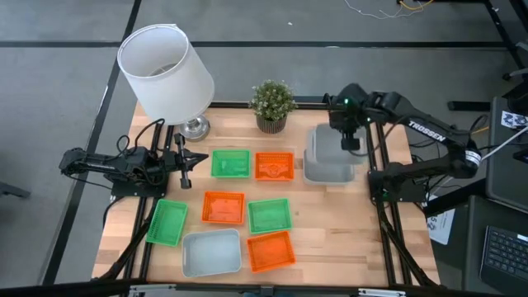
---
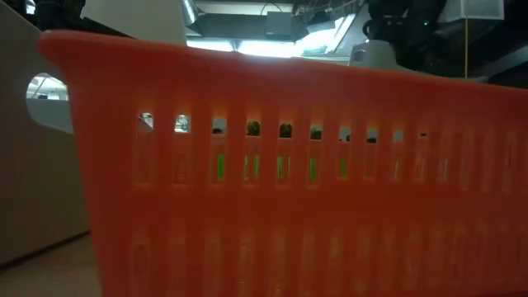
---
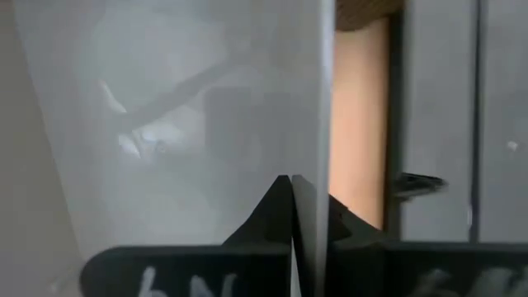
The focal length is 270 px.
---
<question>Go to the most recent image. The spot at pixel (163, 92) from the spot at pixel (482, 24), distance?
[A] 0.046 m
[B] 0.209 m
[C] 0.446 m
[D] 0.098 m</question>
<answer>C</answer>
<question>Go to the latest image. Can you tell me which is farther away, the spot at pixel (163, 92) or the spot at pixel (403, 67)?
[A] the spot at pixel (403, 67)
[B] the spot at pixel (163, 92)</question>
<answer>A</answer>
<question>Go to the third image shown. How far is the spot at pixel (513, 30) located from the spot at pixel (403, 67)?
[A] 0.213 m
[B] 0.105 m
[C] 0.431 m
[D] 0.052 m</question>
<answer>A</answer>
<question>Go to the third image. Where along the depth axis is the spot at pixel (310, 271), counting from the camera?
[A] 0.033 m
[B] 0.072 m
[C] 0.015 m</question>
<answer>B</answer>
